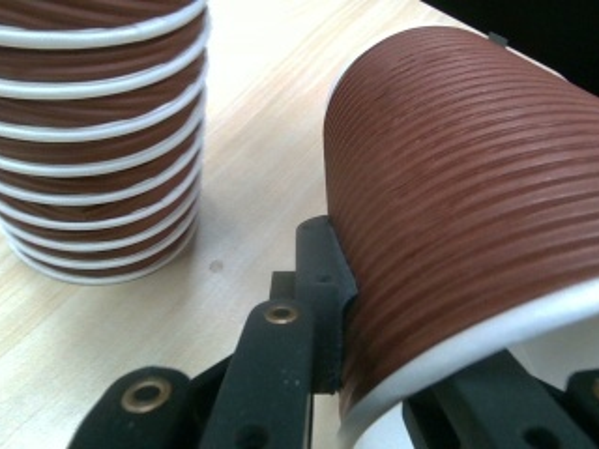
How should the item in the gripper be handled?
Grip it gently so its thin wall doesn't get crushed.

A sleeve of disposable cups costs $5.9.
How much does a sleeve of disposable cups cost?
$5.9

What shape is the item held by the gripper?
a tapered cylinder

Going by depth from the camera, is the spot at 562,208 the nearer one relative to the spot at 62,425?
Yes.

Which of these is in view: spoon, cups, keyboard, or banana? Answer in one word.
Cups

